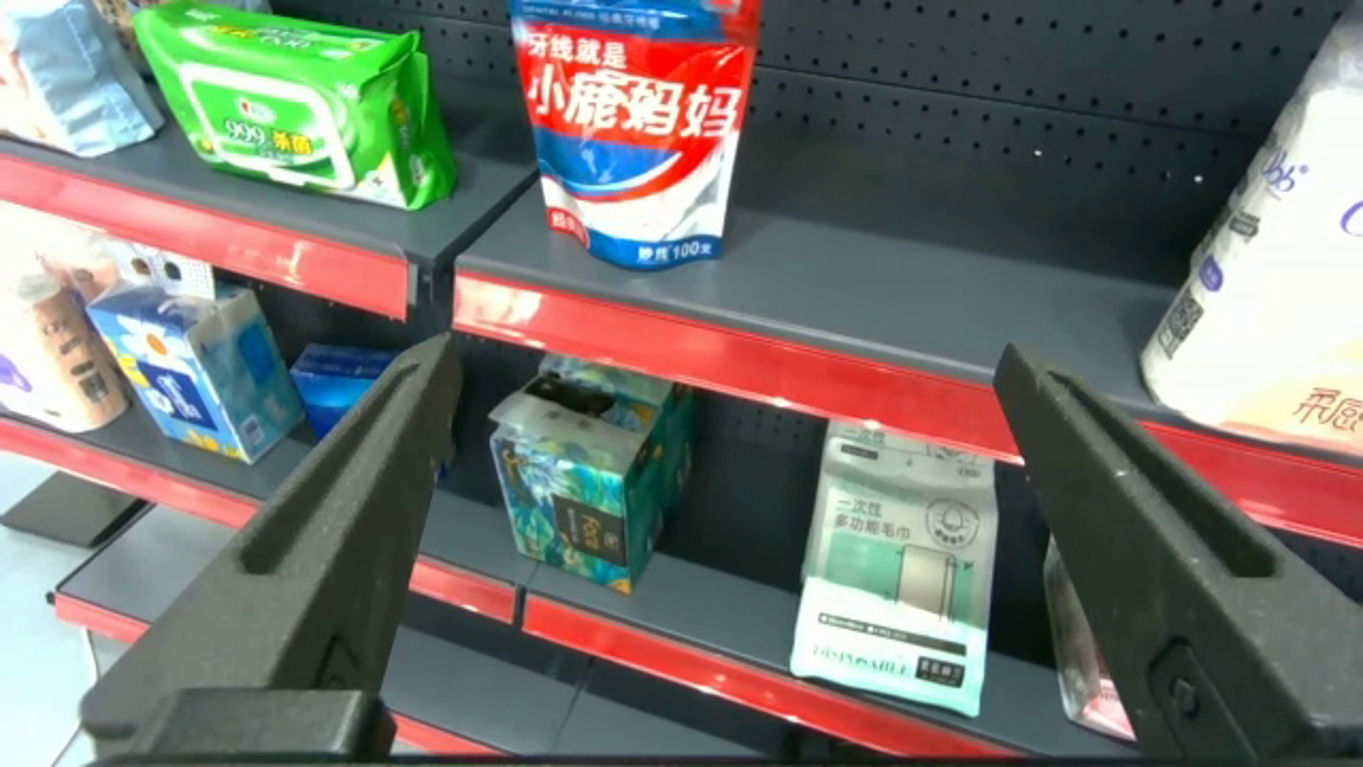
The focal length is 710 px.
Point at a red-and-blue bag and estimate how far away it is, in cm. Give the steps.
Location: (633, 128)
Edges: (535, 134), (740, 134)
Size in pixels = 740 − 535 = 205 px
True size ≈ 12.4 cm
Distance = focal length × true size ÷ size in pixels = 710 × 12.4 ÷ 205 = 42.9 cm
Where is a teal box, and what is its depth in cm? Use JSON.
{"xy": [590, 474], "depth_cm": 57.8}
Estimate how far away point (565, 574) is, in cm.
69.2
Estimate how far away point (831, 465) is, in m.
0.707
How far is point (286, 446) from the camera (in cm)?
77.7
